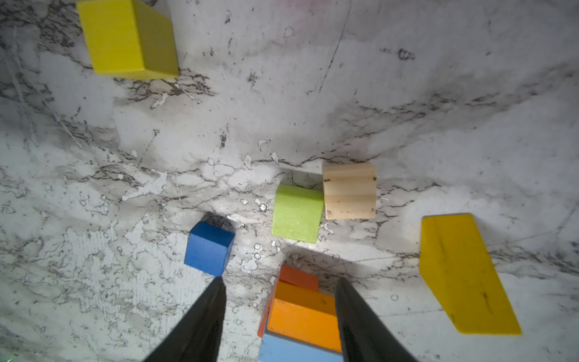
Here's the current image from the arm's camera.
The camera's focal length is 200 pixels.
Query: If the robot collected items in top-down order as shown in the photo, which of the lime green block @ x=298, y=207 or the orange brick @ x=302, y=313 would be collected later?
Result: the orange brick
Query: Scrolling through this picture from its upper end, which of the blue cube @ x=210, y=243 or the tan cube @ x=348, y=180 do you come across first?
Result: the tan cube
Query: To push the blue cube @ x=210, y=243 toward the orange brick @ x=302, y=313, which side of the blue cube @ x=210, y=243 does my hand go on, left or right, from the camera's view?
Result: left
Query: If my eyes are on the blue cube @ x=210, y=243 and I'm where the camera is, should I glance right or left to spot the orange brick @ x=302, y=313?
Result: right
